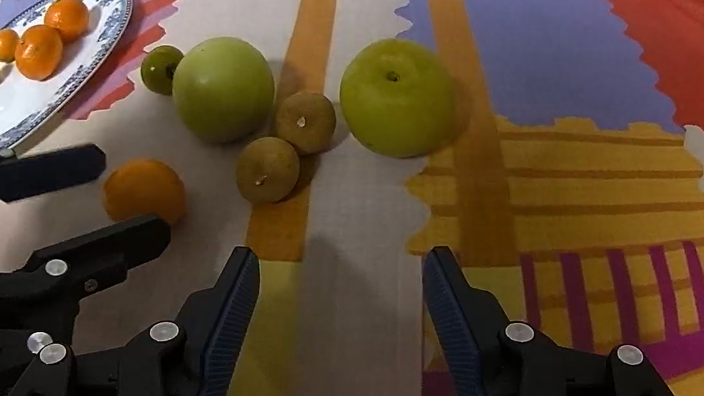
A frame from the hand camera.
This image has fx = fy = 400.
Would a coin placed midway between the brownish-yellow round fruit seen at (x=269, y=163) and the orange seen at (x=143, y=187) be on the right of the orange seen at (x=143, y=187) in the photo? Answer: yes
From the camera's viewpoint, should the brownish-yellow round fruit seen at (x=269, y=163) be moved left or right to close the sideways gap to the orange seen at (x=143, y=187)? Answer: left
